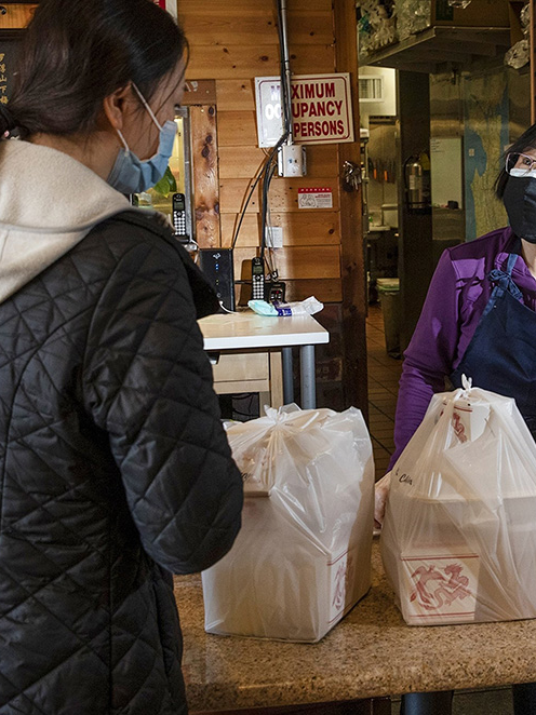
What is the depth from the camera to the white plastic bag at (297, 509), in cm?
142.3
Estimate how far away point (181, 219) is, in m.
5.160
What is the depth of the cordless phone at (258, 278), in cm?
521.9
